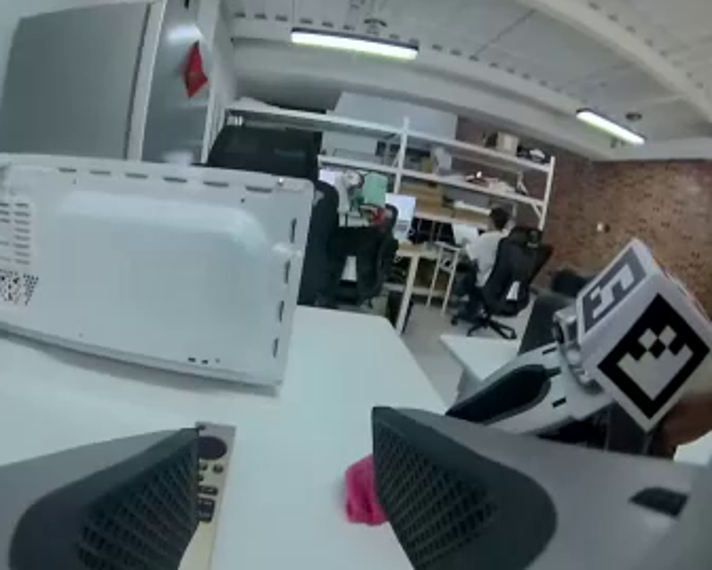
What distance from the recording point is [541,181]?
405.9cm

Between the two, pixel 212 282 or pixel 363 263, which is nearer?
pixel 212 282

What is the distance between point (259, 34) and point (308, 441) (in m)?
3.819

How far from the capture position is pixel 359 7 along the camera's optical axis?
2.400 meters

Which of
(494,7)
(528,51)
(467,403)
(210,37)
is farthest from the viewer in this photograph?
(528,51)

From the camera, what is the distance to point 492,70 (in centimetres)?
336.4

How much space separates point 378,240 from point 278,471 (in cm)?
192.3

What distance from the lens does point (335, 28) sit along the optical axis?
2815 mm

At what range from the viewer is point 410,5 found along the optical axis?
2317 millimetres

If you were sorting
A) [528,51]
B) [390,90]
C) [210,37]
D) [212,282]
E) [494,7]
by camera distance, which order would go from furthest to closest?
[390,90] → [528,51] → [494,7] → [210,37] → [212,282]

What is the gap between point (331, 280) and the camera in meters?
2.111

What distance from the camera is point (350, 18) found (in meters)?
2.602

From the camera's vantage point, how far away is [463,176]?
12.184 feet

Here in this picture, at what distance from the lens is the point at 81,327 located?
0.976 ft

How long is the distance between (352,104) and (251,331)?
4.167 meters

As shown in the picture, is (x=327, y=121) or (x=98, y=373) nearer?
(x=98, y=373)

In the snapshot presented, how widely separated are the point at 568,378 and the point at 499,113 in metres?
4.594

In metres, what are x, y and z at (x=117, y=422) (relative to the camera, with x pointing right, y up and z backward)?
(-0.235, -0.149, -0.256)

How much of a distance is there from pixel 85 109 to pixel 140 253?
2.297 ft

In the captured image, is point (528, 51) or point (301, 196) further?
point (528, 51)

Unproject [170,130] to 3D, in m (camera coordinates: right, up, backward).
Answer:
(-0.531, 0.460, -0.766)

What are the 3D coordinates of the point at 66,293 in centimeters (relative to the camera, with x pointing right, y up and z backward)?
(-33.6, -1.6, -27.9)

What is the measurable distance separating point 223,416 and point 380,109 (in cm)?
429.2
